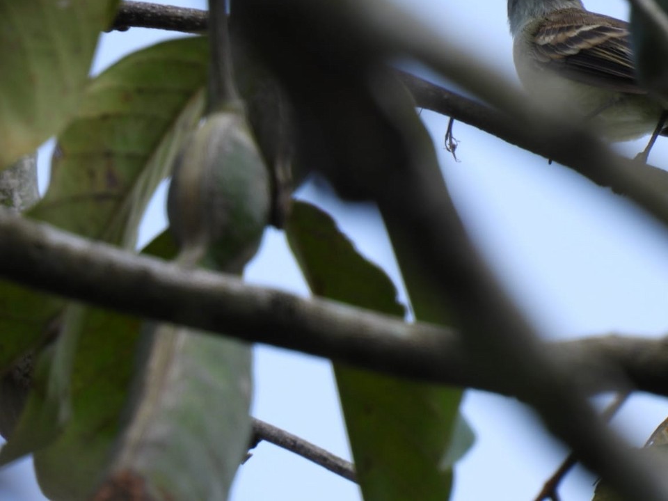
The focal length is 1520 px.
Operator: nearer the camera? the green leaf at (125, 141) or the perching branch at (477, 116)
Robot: the green leaf
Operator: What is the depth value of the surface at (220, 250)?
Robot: 38.4 cm
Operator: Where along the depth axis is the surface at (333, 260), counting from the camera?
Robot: 50.4 cm
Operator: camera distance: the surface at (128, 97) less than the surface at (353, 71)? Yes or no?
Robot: no
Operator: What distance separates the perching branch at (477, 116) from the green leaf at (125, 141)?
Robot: 20.0 cm
